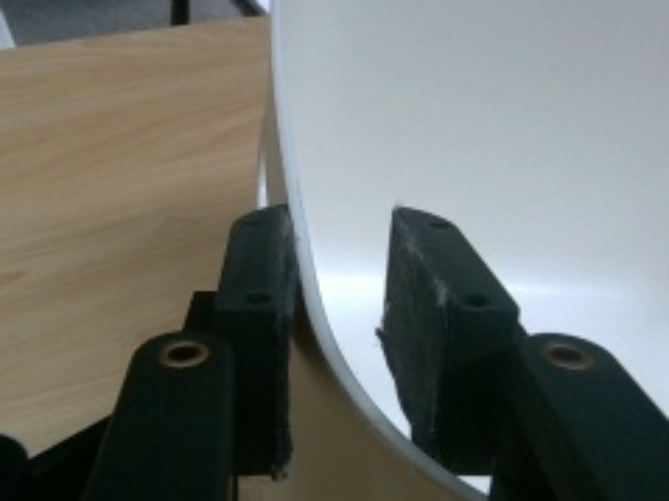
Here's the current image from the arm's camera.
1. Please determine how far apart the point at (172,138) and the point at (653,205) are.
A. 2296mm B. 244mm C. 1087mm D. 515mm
B. 244mm
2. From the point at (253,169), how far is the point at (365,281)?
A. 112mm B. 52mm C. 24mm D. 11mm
A. 112mm
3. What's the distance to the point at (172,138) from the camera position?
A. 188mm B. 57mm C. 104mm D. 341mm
D. 341mm
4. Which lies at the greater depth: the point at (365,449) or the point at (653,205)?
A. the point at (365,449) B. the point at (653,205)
B. the point at (653,205)
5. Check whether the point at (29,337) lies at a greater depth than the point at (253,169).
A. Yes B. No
B. No
